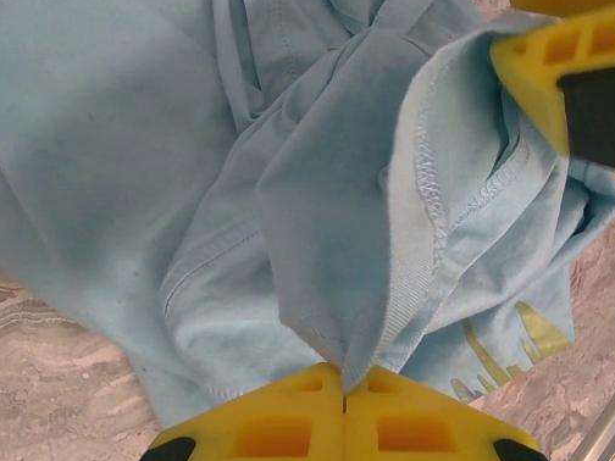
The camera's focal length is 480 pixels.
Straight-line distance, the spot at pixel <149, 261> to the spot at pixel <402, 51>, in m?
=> 0.128 m
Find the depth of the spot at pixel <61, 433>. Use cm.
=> 20.7 cm
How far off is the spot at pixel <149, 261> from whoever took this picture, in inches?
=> 7.9 in
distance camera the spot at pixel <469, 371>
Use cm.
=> 20.9 cm
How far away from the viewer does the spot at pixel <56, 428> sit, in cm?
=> 20.7 cm
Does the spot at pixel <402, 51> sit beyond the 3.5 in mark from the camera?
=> yes
